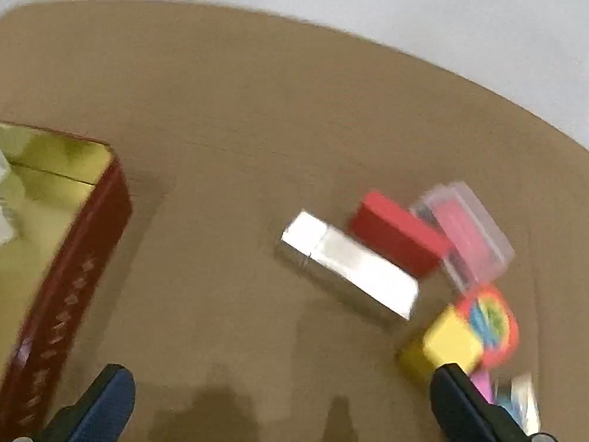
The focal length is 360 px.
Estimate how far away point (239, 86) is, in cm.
27.9
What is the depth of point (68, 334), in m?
0.164
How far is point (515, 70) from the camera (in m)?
0.330
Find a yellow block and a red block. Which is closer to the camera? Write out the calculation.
Yellow block: at (448, 340), depth ~ 17.2 cm
Red block: at (382, 226), depth ~ 20.6 cm
Comparison: 17.2 < 20.6
Answer: yellow block
